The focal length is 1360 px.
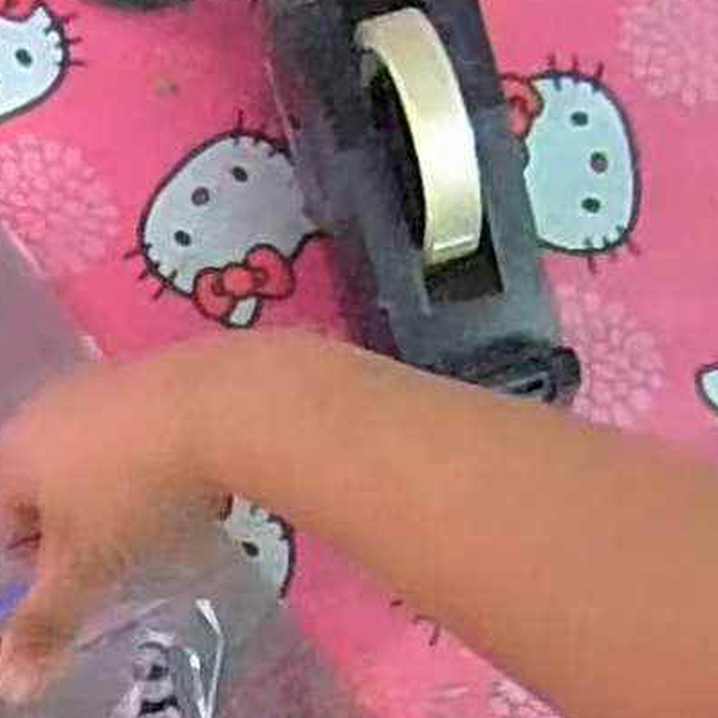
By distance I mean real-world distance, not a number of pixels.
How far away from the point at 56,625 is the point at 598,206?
31.4cm

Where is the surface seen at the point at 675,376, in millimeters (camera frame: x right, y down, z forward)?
(136, 9, 603)

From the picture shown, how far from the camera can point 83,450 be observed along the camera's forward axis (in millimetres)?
414

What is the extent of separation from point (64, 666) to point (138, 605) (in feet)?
0.46

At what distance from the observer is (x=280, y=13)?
1.791ft

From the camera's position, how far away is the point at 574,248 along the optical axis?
0.62m

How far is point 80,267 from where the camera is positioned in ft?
1.96

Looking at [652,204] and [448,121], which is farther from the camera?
[652,204]

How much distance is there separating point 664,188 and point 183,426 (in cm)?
30.8

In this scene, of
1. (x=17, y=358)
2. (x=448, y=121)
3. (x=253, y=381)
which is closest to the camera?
(x=253, y=381)

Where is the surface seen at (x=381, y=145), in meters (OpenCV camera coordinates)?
(0.008, -0.080, 0.533)

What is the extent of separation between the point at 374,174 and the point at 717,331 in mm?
177

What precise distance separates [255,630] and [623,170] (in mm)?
257

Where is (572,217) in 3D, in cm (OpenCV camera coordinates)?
(9.3, -6.1, 61.7)

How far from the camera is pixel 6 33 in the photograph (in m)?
0.62

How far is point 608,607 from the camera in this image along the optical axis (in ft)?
1.15

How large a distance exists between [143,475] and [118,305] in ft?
0.68

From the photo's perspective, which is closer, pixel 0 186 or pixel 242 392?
pixel 242 392

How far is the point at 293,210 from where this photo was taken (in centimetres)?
61.2

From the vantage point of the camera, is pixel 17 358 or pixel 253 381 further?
pixel 17 358

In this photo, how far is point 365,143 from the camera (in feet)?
1.76

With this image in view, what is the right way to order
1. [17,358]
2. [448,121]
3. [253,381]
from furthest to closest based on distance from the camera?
[17,358] → [448,121] → [253,381]

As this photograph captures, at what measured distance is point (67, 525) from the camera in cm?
42.8
